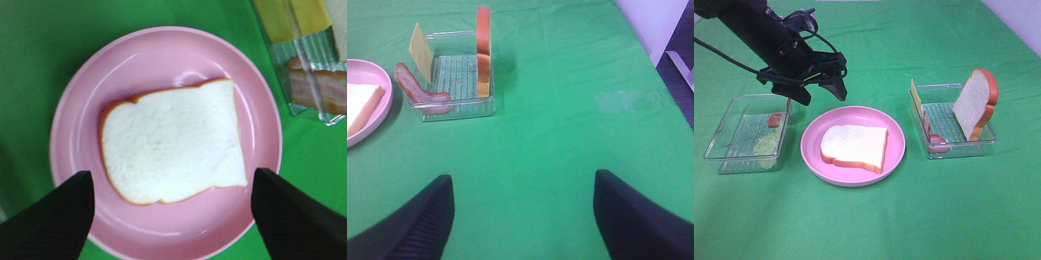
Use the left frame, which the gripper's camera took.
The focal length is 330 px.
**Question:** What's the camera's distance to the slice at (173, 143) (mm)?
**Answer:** ~246 mm

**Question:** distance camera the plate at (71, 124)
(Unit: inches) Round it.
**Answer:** ~9 in

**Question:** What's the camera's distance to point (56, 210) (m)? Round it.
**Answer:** ~0.09 m

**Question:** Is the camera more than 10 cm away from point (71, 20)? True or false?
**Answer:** true

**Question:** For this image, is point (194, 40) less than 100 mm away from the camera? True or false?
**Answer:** false

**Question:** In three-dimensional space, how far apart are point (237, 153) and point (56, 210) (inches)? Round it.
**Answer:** ~8 in

